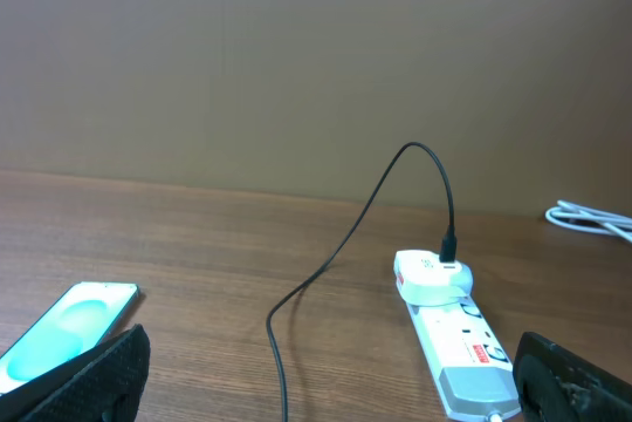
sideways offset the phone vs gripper Around 0.235 m left.
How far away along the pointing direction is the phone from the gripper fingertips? 0.187 m forward.
